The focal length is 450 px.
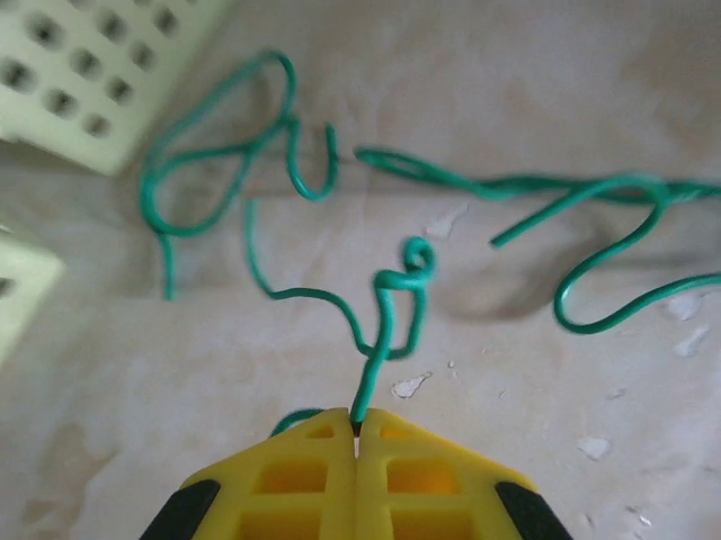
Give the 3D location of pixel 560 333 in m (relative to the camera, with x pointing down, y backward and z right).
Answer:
(0.018, -0.131, 0.062)

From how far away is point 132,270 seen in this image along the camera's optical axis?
0.166 meters

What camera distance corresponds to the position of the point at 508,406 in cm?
13.1

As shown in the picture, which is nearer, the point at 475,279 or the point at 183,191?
the point at 475,279

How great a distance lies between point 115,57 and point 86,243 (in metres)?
0.071

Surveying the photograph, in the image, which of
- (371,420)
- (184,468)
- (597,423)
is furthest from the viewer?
(184,468)

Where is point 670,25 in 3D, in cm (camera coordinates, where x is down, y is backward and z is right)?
(-7.9, -13.9, 10.1)

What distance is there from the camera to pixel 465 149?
0.146 m

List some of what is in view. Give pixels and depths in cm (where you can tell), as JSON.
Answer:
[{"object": "green cable", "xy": [383, 321]}, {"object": "table", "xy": [541, 135], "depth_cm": 14.2}]

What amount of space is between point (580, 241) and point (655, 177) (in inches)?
1.15

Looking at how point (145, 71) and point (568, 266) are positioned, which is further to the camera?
point (145, 71)

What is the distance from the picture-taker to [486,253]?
5.49 inches

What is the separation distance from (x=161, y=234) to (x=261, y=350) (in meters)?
0.058

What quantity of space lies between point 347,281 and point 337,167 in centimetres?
4.1

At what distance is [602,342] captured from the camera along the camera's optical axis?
128 mm

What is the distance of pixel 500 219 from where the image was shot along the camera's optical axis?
14.0cm

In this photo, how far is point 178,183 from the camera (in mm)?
168

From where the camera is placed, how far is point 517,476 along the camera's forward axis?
6.6 centimetres
